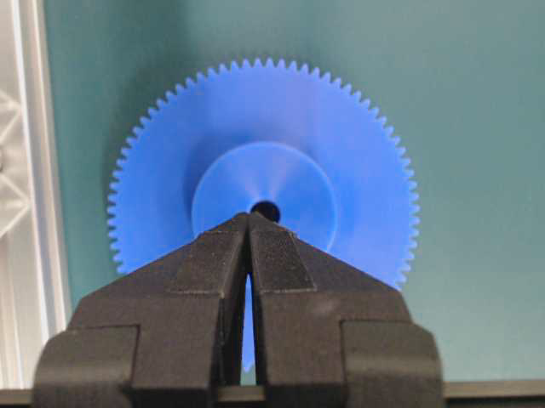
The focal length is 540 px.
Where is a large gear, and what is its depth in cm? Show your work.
Position in the image: (250, 133)
Edges: (117, 161), (410, 178)
Size in pixels = √((410 - 117)² + (178 - 161)²) = 293 px
Real size ≈ 11.4 cm
Depth = focal length · real size / size in pixels = 540 · 11.4 / 293 = 21.0 cm
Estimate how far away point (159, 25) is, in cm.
22.3
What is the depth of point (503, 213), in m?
0.225
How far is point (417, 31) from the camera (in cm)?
22.6
